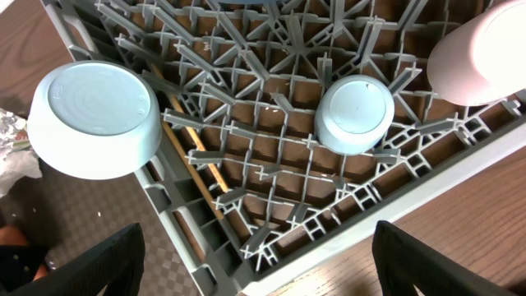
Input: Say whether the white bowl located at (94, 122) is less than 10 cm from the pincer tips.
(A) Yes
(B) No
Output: (B) No
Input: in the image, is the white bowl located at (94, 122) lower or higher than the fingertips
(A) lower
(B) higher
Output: (B) higher
